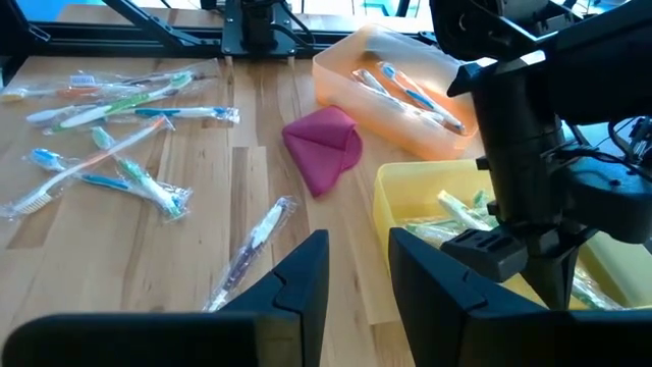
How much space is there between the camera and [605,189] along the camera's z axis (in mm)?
206

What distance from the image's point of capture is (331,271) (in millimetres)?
346

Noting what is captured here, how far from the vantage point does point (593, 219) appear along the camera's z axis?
0.22m

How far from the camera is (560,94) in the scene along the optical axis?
206 mm

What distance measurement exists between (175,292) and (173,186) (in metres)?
0.13

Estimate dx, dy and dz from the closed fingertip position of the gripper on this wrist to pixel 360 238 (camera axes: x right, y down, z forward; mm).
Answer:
(21, 45, 266)

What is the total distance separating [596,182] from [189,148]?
424 mm

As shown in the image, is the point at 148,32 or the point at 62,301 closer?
the point at 62,301

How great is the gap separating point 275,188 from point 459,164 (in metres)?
0.22

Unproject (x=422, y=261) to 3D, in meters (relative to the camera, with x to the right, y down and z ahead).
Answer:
(0.021, 0.019, 0.078)

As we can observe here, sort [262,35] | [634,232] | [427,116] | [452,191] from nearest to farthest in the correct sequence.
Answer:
[634,232] < [452,191] < [427,116] < [262,35]

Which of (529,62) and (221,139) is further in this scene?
(221,139)

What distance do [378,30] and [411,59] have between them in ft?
0.27

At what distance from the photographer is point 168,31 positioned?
529 mm

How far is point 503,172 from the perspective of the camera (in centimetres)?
25.3

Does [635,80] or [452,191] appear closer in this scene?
[635,80]

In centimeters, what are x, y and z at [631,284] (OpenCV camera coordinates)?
(30.9, 10.6, 33.7)

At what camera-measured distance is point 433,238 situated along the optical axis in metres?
0.36

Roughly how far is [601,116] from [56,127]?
1.846ft

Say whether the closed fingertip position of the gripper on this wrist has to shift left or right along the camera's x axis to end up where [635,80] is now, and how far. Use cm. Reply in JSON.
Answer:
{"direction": "right", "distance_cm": 15.1}

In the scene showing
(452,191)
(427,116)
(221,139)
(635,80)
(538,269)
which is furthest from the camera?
(427,116)

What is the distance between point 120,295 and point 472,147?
1.585 feet

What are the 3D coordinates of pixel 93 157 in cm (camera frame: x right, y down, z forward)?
(-28.8, -3.0, 39.2)

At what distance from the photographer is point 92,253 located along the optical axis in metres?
0.33

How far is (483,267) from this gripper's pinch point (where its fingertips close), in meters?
0.15

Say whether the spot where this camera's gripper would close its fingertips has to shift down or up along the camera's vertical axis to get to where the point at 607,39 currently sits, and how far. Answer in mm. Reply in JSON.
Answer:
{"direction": "up", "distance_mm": 98}

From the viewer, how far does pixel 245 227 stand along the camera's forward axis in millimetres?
367
